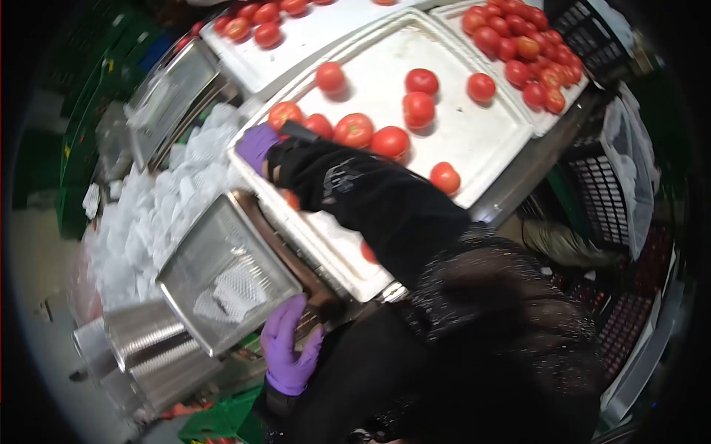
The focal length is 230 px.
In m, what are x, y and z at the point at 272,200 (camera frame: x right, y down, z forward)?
(-0.164, -0.046, 0.431)

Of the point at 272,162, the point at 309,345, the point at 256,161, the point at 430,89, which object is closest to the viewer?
the point at 309,345

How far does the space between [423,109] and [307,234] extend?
32.4cm

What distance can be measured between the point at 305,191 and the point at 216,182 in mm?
290

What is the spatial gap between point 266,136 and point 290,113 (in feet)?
0.288

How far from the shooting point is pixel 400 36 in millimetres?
407

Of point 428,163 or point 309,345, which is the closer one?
point 309,345

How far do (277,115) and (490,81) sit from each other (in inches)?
18.19

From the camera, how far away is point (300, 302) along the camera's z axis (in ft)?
0.875

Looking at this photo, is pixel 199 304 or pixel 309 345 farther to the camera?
pixel 199 304

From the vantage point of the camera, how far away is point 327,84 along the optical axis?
39.0 centimetres

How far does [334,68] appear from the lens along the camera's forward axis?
0.378m

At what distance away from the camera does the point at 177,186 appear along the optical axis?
42.8 cm

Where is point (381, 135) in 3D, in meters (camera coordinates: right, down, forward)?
(0.047, -0.158, 0.387)

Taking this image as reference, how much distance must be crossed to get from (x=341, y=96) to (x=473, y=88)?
0.294 metres

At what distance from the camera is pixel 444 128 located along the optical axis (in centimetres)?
43.1

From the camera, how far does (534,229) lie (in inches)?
41.28

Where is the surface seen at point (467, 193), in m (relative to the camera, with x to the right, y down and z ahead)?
(0.226, -0.060, 0.419)

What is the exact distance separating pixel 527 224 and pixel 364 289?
126.6 cm

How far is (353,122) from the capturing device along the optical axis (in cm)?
39.1

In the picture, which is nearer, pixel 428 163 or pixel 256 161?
pixel 256 161

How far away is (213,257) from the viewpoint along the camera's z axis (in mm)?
389

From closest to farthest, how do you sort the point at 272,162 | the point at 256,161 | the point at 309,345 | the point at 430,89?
the point at 309,345 < the point at 272,162 < the point at 256,161 < the point at 430,89
